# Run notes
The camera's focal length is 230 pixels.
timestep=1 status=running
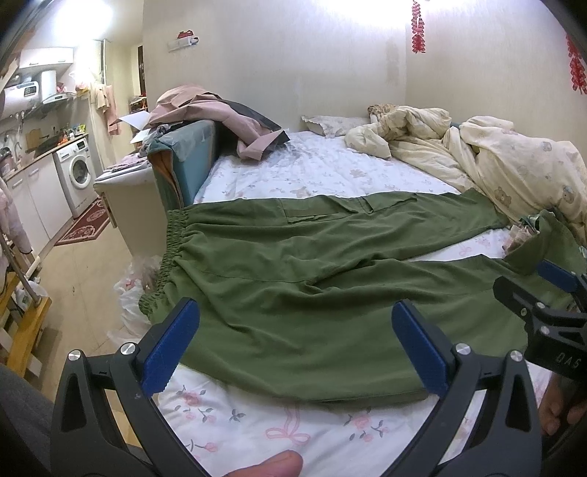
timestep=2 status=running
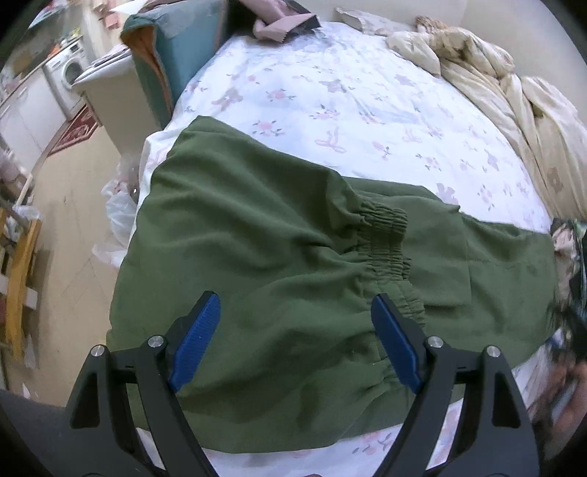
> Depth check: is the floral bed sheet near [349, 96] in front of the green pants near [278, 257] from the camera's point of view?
No.
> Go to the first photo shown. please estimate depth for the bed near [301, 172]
80.1 cm.
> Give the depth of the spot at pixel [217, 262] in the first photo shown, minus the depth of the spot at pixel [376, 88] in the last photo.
-5.8 cm.
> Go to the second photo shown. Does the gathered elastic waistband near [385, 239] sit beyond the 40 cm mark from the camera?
No.
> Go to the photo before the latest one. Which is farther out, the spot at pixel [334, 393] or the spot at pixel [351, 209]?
The spot at pixel [351, 209].
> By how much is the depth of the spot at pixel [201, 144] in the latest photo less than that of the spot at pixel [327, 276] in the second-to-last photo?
17.1 cm.
